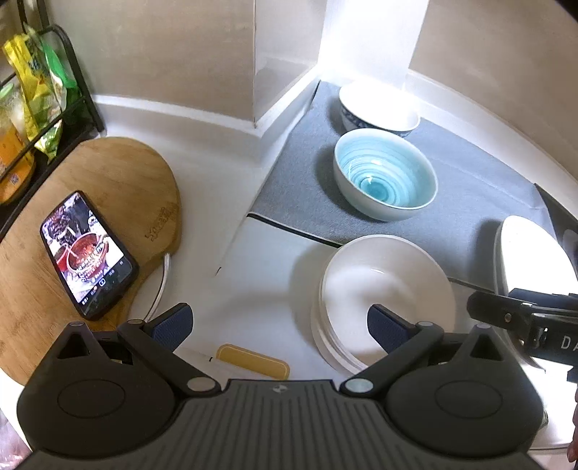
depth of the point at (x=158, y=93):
28.1 cm.
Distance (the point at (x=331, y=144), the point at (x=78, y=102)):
38.5 cm.
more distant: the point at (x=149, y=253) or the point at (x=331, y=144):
The point at (x=331, y=144).
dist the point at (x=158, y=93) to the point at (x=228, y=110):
11.2 cm.
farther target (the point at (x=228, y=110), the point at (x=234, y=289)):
The point at (x=228, y=110).
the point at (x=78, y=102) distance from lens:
27.2 cm.
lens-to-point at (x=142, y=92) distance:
28.8 cm.
